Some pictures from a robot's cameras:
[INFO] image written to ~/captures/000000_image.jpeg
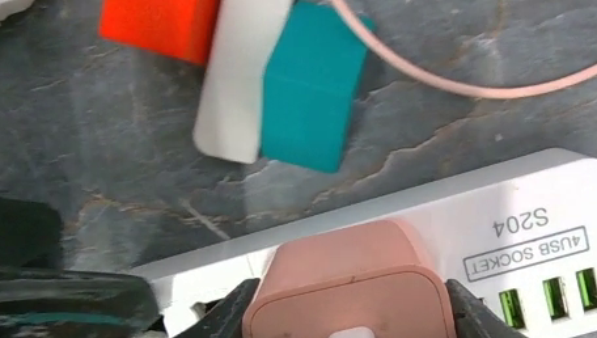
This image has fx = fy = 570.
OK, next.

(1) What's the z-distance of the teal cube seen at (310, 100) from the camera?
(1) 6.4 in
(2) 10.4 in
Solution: (1)
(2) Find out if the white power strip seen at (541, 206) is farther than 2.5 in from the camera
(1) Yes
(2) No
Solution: (1)
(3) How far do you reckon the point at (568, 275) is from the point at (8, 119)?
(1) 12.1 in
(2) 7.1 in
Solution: (2)
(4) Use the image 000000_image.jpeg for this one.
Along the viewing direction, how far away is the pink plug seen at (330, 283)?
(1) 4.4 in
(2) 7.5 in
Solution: (1)
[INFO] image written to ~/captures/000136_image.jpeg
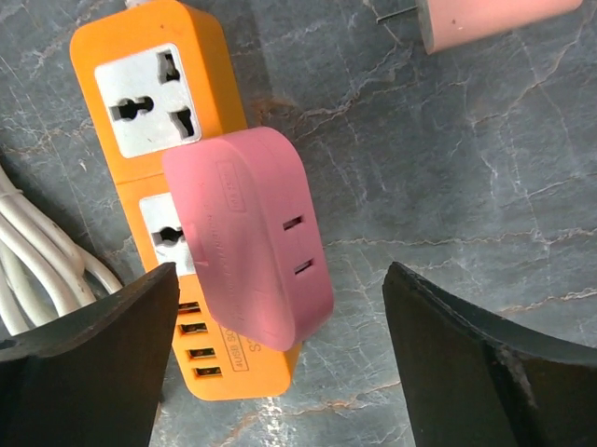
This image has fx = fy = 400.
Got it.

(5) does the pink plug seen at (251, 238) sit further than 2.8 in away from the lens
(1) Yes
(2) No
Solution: (1)
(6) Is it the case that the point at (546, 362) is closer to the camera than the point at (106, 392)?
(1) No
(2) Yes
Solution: (2)
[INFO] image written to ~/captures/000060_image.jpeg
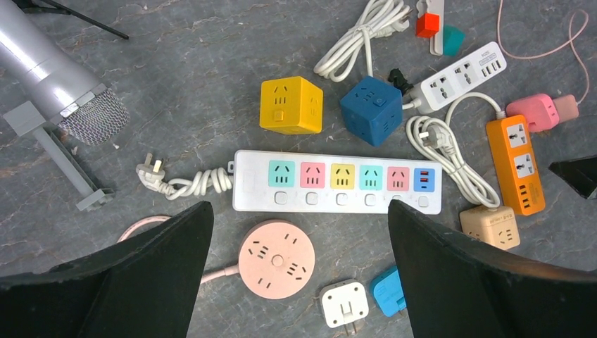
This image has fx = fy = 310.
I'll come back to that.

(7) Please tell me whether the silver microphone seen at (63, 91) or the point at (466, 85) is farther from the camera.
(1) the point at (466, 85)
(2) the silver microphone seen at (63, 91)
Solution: (1)
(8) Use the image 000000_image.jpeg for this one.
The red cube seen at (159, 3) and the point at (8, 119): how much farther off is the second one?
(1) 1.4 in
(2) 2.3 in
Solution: (1)
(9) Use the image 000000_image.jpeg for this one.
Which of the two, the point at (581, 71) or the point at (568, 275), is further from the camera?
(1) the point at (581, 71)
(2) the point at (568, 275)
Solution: (1)
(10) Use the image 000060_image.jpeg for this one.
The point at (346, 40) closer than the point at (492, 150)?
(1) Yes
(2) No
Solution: (1)
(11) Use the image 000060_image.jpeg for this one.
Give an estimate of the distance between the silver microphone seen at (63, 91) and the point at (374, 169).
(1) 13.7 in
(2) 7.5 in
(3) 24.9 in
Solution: (1)
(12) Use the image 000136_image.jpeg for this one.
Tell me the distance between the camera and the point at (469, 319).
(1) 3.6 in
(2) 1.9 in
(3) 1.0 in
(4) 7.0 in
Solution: (1)
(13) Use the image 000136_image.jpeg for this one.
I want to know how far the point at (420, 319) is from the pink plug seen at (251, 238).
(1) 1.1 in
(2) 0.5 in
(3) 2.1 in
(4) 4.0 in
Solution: (3)
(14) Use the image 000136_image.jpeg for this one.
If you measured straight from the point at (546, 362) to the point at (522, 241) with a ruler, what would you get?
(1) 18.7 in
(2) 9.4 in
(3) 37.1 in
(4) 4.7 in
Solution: (4)
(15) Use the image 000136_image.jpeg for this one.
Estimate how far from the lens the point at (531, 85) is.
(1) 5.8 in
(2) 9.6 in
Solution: (1)
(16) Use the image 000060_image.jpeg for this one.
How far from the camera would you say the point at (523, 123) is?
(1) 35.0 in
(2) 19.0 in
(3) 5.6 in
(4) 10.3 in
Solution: (2)
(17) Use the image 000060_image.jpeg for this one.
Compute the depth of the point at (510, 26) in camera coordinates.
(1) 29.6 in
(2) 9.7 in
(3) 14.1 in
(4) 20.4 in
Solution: (4)
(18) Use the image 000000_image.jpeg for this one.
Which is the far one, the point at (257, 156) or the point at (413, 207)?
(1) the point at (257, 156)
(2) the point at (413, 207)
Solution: (1)
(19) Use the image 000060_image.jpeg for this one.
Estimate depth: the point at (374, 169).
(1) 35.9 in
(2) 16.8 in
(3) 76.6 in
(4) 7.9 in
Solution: (2)
